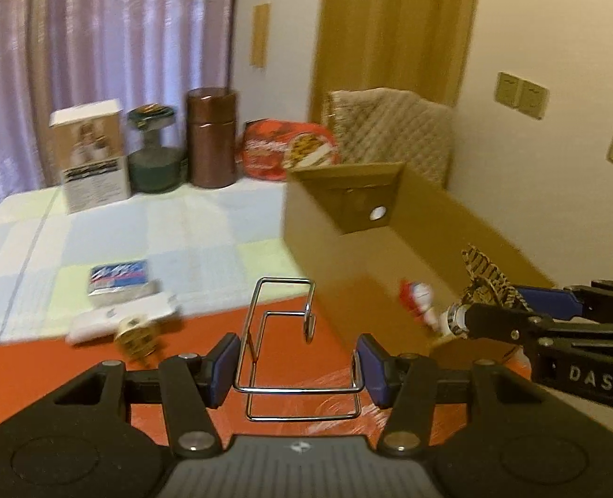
Q1. closer one? the surface at x=57, y=343 / the white carton at x=91, y=154
A1. the surface at x=57, y=343

Q2. closer one? the surface at x=580, y=306 / the green jar at x=154, y=154
A2. the surface at x=580, y=306

Q3. closer one? the surface at x=145, y=157 / the red food pack at x=290, y=149
A3. the surface at x=145, y=157

Q4. closer one? the white remote-like bar at x=121, y=316 / the brown canister at x=211, y=137
A4. the white remote-like bar

Q5. closer one? the cream plug at x=138, y=340 / the surface at x=234, y=299
A5. the cream plug at x=138, y=340

